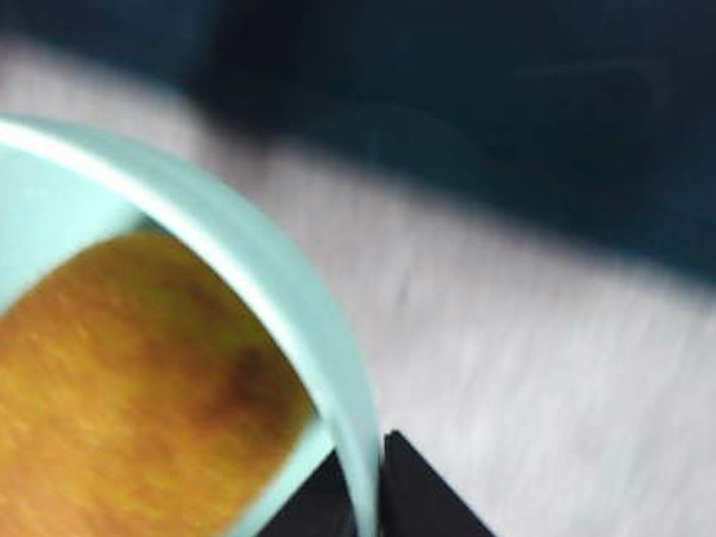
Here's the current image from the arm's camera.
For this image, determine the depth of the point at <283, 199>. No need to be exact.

Around 212 mm

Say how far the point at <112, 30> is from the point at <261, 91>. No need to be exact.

Around 46 mm

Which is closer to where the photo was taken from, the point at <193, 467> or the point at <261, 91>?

The point at <193, 467>

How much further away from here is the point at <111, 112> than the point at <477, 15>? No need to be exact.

Around 35 mm

